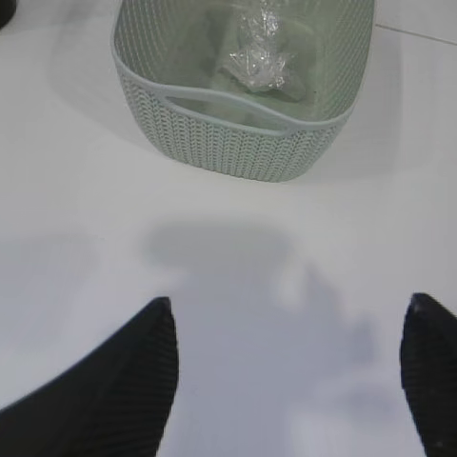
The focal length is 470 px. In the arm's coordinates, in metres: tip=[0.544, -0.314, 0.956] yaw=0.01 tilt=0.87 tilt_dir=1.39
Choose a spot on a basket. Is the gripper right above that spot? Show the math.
Basket: pixel (233, 143)
Spot straight below the gripper: (220, 373)
Offset right in the picture: about -0.002 m
Offset up in the picture: about 0.130 m
Picture right, in the arm's axes = (cos(yaw), sin(yaw)) = (cos(0.01), sin(0.01)) = (1.000, 0.010)
Picture up, in the arm's axes = (-sin(yaw), cos(yaw)) = (-0.010, 1.000)
Move = offset right * picture right + offset up * picture up = -0.002 * (1.000, 0.010) + 0.130 * (-0.010, 1.000) = (-0.003, 0.130) m
Goal = tip + move = (0.544, -0.314) + (-0.003, 0.130) = (0.541, -0.184) m
Distance to move = sqrt((-0.003)^2 + 0.130^2) = 0.130 m
Lined up (within 0.02 m)? 0.130 >= 0.02, so no
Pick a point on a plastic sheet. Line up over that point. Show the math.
Plastic sheet: pixel (261, 52)
Spot straight below the gripper: (220, 373)
Offset right in the picture: about 0.019 m
Offset up in the picture: about 0.226 m
Picture right, in the arm's axes = (cos(yaw), sin(yaw)) = (cos(0.01), sin(0.01)) = (1.000, 0.010)
Picture up, in the arm's axes = (-sin(yaw), cos(yaw)) = (-0.010, 1.000)
Move = offset right * picture right + offset up * picture up = 0.019 * (1.000, 0.010) + 0.226 * (-0.010, 1.000) = (0.017, 0.226) m
Goal = tip + move = (0.544, -0.314) + (0.017, 0.226) = (0.561, -0.088) m
Distance to move = sqrt(0.017^2 + 0.226^2) = 0.227 m
Lined up to begin with (within 0.02 m)? 0.227 >= 0.02, so no
